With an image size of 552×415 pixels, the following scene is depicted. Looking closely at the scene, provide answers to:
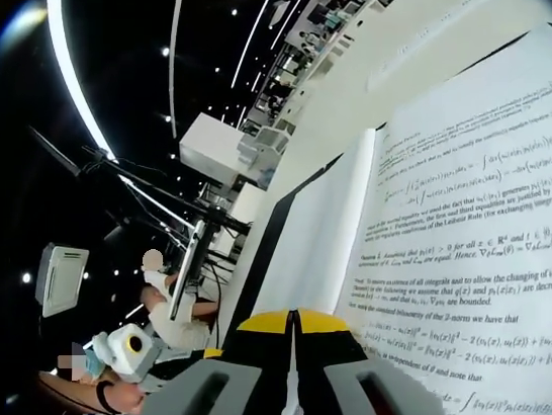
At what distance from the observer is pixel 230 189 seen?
193.20 inches

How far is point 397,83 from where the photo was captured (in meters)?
0.157

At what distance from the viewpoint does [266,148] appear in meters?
3.509

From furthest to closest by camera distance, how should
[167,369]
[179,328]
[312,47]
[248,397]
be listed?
[312,47], [179,328], [167,369], [248,397]

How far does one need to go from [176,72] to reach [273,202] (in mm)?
3755

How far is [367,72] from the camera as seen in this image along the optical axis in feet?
0.854

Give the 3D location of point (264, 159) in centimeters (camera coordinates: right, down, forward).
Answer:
(-21.7, -88.2, 384.8)

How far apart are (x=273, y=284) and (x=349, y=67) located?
0.481 meters

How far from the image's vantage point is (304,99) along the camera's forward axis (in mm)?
2338

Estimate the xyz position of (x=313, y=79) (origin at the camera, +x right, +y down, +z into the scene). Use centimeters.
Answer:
(43.0, -155.1, 221.5)

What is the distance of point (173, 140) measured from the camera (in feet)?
13.746

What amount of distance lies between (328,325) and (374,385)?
0.042 metres

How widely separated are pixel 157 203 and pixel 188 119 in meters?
4.529

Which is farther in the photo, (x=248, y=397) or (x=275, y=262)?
(x=275, y=262)

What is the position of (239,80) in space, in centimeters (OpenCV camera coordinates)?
(-102.3, -338.2, 491.2)

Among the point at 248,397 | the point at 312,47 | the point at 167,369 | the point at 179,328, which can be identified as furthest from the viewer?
the point at 312,47

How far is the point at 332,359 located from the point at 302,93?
2.658 m

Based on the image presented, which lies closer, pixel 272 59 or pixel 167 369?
pixel 167 369

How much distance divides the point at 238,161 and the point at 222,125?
107.2cm

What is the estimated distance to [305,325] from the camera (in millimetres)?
86

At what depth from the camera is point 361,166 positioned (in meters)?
0.144

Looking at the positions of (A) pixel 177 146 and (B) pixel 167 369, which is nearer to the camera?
(B) pixel 167 369

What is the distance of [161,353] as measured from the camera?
0.753 feet
